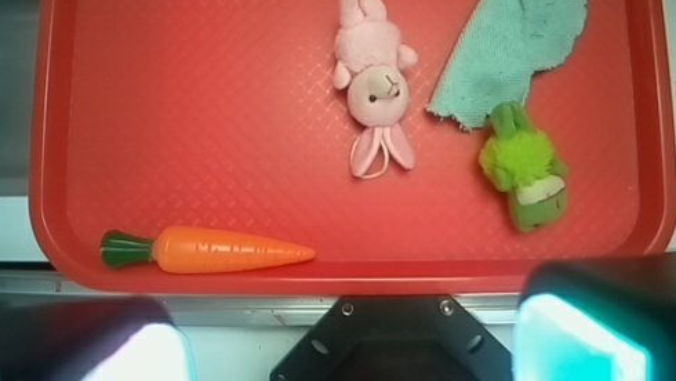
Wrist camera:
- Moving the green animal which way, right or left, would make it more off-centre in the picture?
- right
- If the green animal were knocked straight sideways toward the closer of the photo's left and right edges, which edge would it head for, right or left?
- right
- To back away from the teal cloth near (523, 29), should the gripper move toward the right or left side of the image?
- left
